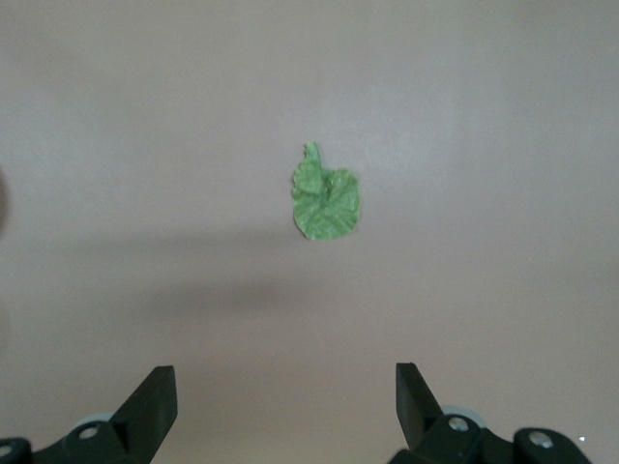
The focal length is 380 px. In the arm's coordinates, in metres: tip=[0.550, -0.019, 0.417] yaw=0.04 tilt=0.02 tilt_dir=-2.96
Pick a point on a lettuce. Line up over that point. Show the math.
Lettuce: at (327, 197)
Going straight down, the gripper lands at: (308, 240)
Error right in the picture: about 0.030 m
Error up in the picture: about 0.065 m
Picture right, in the arm's axes = (cos(yaw), sin(yaw)) = (cos(0.04), sin(0.04)) = (0.999, 0.040)
Picture up, in the arm's axes = (-sin(yaw), cos(yaw)) = (-0.040, 0.999)
Move = error right * picture right + error up * picture up = 0.030 * (0.999, 0.040) + 0.065 * (-0.040, 0.999) = (0.027, 0.066) m
New position = tip + move = (0.550, -0.019) + (0.027, 0.066) = (0.577, 0.047) m
Length of the move = sqrt(0.027^2 + 0.066^2) = 0.071 m
Lined up before the move (within 0.02 m)? 0.071 >= 0.02, so no
